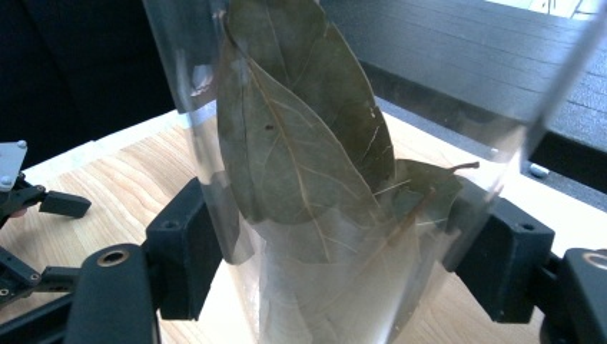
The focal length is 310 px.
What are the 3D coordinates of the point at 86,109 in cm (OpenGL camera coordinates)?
(-73.0, 21.3, -104.5)

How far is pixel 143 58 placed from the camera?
3.626ft

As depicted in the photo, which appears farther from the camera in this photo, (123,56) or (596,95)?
(123,56)

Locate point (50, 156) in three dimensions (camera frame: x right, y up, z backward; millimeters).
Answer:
(-841, 52, -1031)

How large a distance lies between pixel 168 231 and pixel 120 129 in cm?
128.9

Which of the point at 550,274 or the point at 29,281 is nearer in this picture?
the point at 550,274

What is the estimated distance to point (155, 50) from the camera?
112.3 centimetres

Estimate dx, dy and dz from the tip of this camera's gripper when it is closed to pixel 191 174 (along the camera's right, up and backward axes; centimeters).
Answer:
(-15.3, 0.6, -29.0)

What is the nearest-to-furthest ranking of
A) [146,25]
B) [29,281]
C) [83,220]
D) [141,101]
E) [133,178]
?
1. [29,281]
2. [83,220]
3. [133,178]
4. [146,25]
5. [141,101]

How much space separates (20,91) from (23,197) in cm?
85.0

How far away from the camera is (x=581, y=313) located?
2.10 inches

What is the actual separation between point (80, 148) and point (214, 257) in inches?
50.43

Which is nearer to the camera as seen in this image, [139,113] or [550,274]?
[550,274]

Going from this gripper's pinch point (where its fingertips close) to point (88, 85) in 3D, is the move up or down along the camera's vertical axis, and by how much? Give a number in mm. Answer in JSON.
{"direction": "up", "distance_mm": 295}

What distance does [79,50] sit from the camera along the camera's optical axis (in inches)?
37.56

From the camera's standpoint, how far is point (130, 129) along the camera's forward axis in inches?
46.97

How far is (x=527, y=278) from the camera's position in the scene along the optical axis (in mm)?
71

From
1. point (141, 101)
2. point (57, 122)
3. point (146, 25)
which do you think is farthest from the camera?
point (141, 101)

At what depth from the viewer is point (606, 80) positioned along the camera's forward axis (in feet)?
0.507

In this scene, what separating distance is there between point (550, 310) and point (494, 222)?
0.020 meters

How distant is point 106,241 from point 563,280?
1.215 ft

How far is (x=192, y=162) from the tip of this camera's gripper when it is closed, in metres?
0.346

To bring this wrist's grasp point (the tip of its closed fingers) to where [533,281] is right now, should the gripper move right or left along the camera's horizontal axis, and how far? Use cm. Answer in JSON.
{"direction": "right", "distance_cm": 4.4}

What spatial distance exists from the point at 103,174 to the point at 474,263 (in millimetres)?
437

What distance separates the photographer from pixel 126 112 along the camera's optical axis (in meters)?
1.148

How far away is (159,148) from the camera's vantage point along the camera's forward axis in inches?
17.33

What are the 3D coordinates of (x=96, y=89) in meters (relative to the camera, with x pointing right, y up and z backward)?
(-0.691, 0.279, -1.038)
